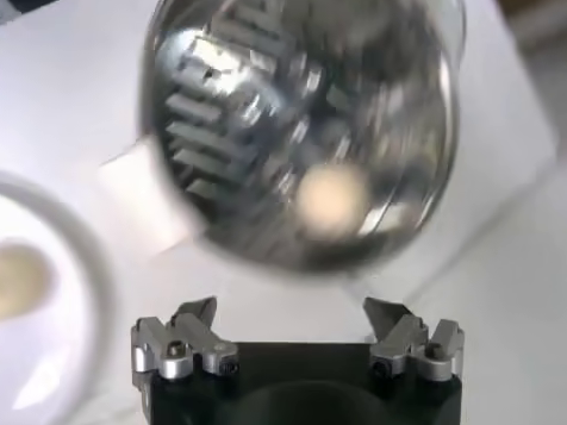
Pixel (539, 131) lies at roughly 67.9 centimeters from the camera.
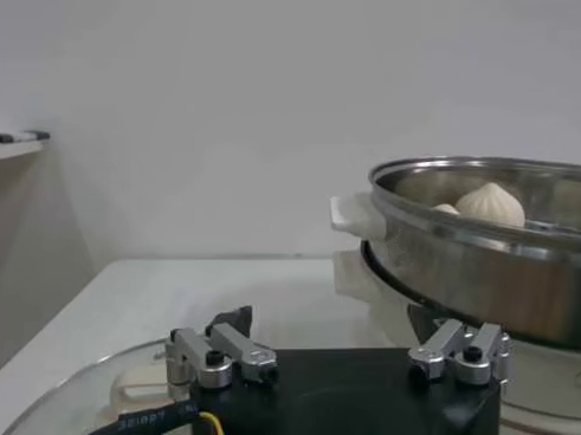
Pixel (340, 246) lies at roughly 70.4 centimeters from the camera.
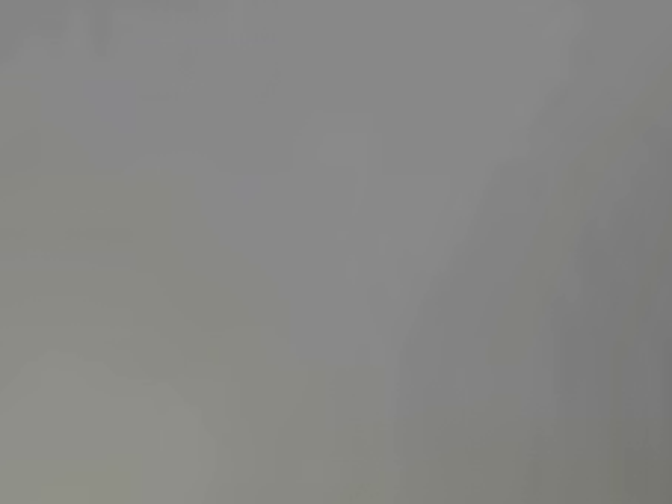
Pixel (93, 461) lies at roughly 62.8 centimeters from the camera.
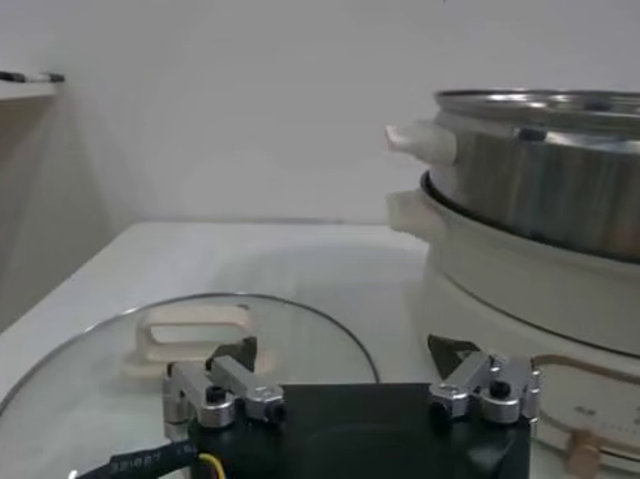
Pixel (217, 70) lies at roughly 61.1 centimeters from the camera.
